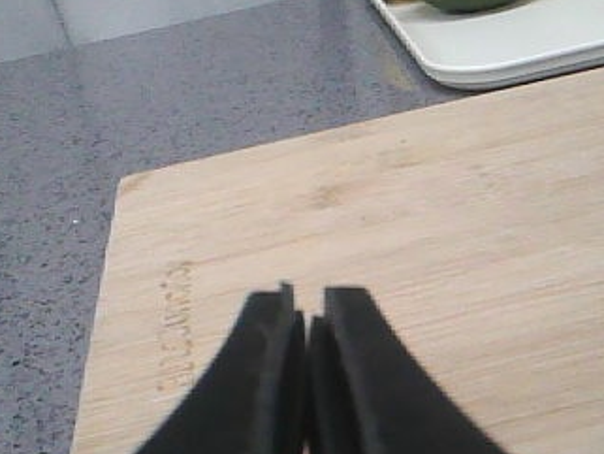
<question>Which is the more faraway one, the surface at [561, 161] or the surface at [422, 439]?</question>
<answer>The surface at [561, 161].</answer>
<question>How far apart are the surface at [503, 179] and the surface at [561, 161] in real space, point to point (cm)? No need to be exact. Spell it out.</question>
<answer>Two centimetres.</answer>
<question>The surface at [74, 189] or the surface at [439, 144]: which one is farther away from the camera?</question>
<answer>The surface at [74, 189].</answer>
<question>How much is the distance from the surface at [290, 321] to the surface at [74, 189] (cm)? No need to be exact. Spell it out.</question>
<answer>Thirty-three centimetres.</answer>
